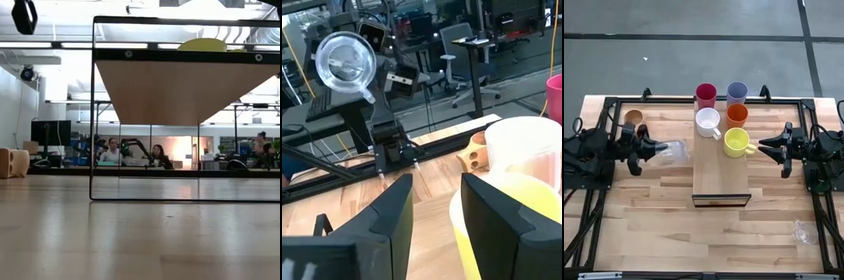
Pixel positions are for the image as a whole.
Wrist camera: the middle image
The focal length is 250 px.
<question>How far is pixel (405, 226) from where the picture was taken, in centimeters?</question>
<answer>It's about 7.5 cm away.</answer>
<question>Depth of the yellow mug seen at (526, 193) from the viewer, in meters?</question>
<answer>It's roughly 0.219 m from the lens.</answer>
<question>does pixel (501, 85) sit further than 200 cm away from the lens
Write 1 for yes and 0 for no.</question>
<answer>1</answer>
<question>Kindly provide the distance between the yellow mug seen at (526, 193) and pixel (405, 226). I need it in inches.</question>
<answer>About 6.8 in apart.</answer>
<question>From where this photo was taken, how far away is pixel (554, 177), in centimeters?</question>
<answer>28.7 cm.</answer>
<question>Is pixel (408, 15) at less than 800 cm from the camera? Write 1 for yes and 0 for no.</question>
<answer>1</answer>
